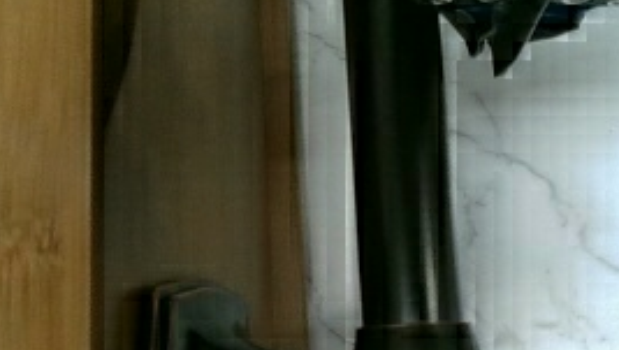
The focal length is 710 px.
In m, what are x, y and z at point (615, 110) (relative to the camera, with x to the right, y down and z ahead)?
(0.096, -0.020, 0.220)

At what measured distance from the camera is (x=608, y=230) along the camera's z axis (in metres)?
0.215

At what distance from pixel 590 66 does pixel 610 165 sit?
0.033 metres

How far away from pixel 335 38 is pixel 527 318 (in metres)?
0.112

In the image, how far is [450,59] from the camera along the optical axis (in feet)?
0.776

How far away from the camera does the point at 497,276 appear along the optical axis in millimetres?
222

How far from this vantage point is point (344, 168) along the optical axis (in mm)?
238

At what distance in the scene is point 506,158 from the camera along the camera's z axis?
0.743ft

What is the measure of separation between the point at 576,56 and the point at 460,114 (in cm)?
4.1

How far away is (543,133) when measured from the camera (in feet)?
0.737

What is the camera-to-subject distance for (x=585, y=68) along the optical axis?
224 millimetres

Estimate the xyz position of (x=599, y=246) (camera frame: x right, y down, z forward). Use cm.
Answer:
(8.9, 2.2, 21.5)

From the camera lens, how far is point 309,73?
0.246 meters

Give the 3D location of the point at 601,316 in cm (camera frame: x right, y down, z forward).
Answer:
(8.8, 4.3, 21.2)

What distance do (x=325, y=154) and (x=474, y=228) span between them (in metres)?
0.055

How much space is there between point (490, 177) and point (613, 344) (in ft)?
0.204

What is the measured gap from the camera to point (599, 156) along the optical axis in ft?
0.719

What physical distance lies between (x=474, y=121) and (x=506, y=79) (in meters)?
0.017
